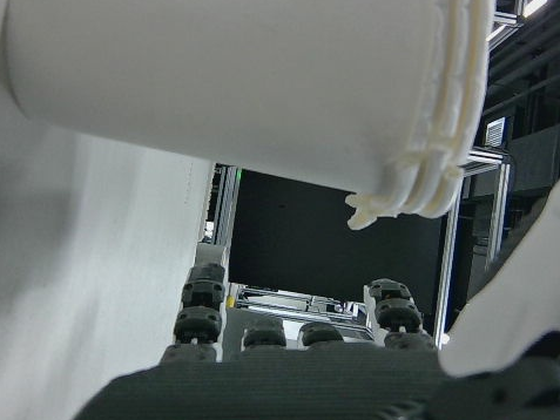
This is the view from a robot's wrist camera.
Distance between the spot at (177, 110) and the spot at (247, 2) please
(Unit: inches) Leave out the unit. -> 1.2
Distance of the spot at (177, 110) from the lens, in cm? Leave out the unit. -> 13.2
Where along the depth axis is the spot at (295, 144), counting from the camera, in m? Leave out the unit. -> 0.132
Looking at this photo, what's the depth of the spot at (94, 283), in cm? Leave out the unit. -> 24.5
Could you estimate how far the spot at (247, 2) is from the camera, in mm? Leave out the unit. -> 126
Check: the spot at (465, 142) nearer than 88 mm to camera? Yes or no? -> No
